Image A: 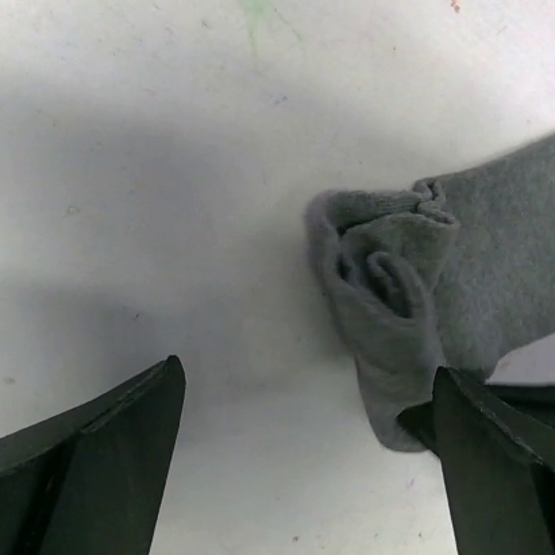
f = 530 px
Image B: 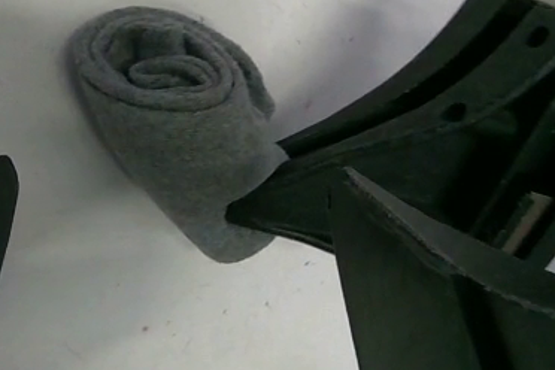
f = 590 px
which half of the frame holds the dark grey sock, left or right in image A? right
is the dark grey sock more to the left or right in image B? left
